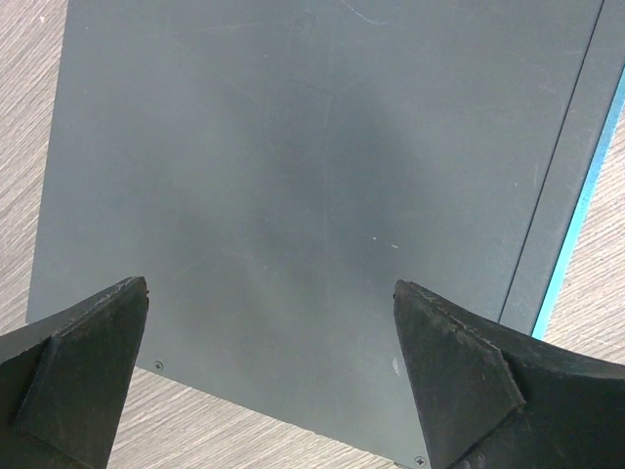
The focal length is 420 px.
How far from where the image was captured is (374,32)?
0.674 feet

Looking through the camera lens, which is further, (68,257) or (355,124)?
(68,257)

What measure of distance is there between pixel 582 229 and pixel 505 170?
0.072 m

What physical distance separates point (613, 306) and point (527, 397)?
206 mm

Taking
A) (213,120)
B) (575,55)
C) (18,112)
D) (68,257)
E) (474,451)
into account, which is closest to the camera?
(474,451)

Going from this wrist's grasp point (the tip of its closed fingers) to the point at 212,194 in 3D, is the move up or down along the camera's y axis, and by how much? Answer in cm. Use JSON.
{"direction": "up", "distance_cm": 4.1}

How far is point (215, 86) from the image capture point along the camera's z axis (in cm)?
22.2

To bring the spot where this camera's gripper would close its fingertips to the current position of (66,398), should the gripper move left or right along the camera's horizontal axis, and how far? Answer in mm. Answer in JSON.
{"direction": "left", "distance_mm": 39}

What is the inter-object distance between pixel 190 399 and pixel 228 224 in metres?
0.144

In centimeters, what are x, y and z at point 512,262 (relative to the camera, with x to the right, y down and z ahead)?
(9.3, 1.3, 20.5)

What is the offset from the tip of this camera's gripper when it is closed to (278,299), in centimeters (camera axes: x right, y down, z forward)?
(-0.3, 1.6, 7.9)

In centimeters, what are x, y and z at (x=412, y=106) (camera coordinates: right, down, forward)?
(4.7, -6.1, 20.6)

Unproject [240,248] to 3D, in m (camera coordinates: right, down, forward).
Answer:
(-0.040, 0.008, 0.228)

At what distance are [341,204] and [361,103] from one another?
1.99 inches

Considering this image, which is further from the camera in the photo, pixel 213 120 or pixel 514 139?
pixel 213 120

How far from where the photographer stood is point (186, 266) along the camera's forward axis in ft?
0.771

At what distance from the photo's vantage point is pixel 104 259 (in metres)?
0.244

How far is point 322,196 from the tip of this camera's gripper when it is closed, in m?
0.081

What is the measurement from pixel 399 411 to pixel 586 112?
0.165 metres

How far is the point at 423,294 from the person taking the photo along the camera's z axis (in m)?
0.129

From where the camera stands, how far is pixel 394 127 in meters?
0.208

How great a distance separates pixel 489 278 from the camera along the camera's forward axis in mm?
207

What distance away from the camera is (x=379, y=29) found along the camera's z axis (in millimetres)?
205

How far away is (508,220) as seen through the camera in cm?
20.3

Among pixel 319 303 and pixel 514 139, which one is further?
pixel 319 303

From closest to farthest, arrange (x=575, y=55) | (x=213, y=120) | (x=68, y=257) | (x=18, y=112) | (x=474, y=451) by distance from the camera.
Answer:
(x=474, y=451) < (x=575, y=55) < (x=213, y=120) < (x=68, y=257) < (x=18, y=112)

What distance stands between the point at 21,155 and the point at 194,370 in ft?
0.695
